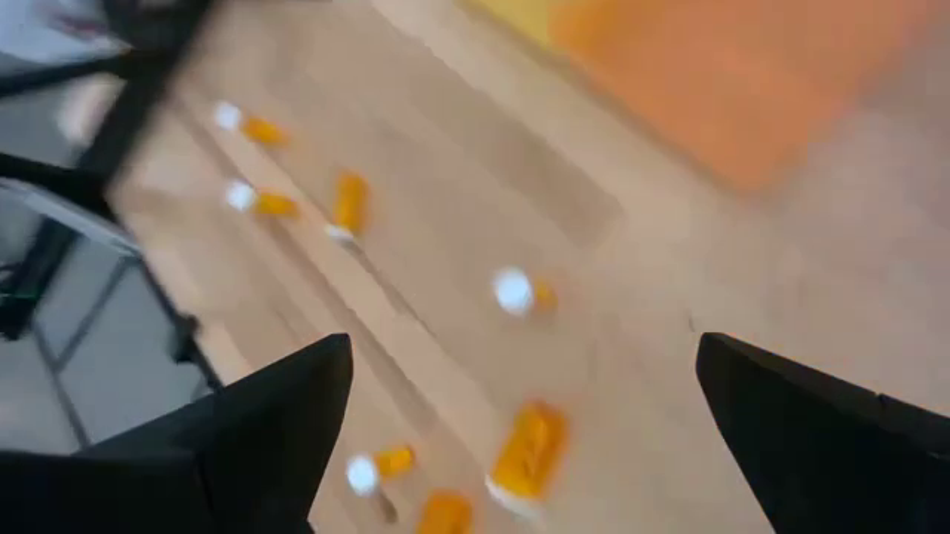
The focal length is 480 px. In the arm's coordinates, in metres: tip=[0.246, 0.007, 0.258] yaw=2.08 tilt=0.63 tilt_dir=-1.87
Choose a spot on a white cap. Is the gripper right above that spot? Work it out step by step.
White cap: pixel (361, 467)
Where the gripper would land: (657, 321)
Gap right in the image ≈ -0.213 m
Gap up in the image ≈ -0.115 m
Image right, in the arm's axes = (cos(yaw), sin(yaw)) = (cos(2.08), sin(2.08)) = (-0.487, 0.873)
Image up, in the arm's axes = (-sin(yaw), cos(yaw)) = (-0.873, -0.487)
Move = gap right × image right + gap up × image up = -0.213 × (-0.487, 0.873) + (-0.115) × (-0.873, -0.487) = (0.204, -0.130) m
Target = tip + move = (0.246, 0.007) + (0.204, -0.130) = (0.450, -0.123) m
Distance to move = √(0.204² + (-0.130)²) = 0.242 m
Lined up (within 0.02 m)? 0.242 ≥ 0.02, so no
